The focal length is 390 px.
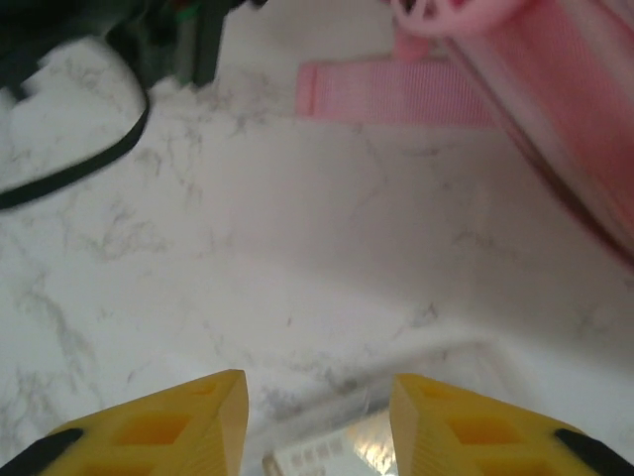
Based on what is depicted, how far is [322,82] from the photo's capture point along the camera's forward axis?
7.75 inches

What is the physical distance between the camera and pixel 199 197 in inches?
8.73

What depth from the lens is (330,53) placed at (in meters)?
0.20

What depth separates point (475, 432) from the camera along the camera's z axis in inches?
2.82

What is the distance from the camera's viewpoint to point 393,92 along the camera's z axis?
0.591ft

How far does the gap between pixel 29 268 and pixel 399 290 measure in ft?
0.90

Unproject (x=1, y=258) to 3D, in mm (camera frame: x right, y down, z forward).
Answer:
(-248, 16, 300)

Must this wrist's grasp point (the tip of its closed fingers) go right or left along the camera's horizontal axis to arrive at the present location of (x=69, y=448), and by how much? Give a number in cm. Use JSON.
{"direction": "left", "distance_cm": 3.9}

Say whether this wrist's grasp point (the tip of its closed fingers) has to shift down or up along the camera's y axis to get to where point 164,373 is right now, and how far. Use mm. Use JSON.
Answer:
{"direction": "down", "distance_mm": 41}

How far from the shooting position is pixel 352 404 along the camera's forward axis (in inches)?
6.18

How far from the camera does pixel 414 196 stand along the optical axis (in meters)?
0.17

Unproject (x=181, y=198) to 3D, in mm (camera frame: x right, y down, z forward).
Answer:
(-81, -23, 228)

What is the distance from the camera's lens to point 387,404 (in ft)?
0.49

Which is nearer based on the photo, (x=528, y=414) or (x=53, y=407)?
(x=528, y=414)

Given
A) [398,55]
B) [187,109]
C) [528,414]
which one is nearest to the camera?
[528,414]

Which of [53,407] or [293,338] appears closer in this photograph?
[293,338]

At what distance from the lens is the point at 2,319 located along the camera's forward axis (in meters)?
0.29

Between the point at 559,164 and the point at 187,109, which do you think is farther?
the point at 187,109

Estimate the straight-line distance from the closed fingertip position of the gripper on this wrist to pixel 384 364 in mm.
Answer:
81

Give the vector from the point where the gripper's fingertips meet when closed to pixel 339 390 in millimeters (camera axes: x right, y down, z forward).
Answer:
(8, 33, 81)

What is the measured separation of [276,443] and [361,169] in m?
0.13

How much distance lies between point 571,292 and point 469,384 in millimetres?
52

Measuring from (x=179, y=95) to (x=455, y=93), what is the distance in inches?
6.45

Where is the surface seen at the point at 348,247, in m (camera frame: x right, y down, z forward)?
(0.014, 0.004, 0.180)

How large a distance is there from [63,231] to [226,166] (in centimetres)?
14.4

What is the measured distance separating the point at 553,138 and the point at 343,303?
11.0 cm

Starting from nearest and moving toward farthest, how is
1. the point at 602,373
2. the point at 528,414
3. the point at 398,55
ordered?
1. the point at 528,414
2. the point at 602,373
3. the point at 398,55
